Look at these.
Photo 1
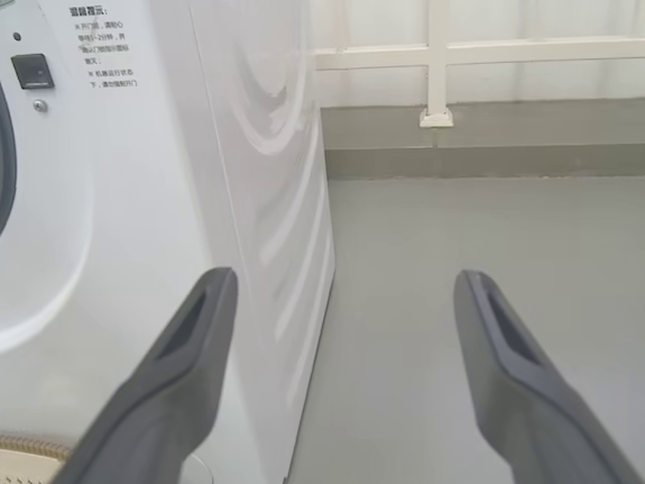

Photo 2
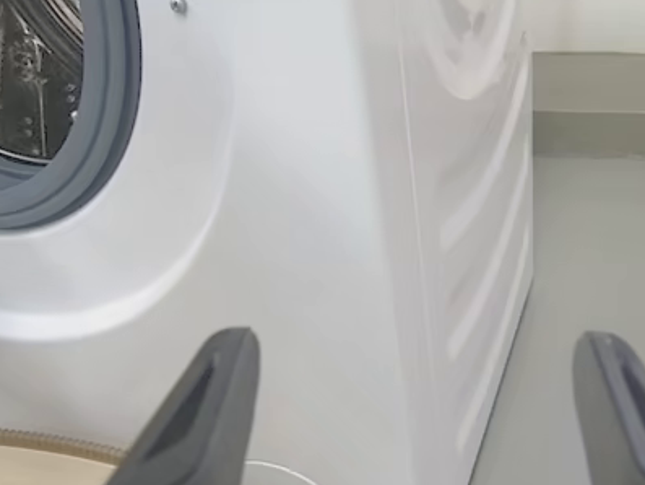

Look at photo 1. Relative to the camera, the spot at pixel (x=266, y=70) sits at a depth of 50.5 centimetres.
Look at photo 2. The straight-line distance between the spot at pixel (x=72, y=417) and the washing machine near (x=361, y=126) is 35.1 centimetres.
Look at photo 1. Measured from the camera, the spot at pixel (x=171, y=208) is 36.4 centimetres away.
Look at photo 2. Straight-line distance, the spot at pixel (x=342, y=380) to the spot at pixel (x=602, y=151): 81.2 centimetres.
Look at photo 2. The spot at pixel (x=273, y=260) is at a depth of 45.0 centimetres.
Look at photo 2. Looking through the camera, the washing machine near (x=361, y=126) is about 38.8 centimetres away.
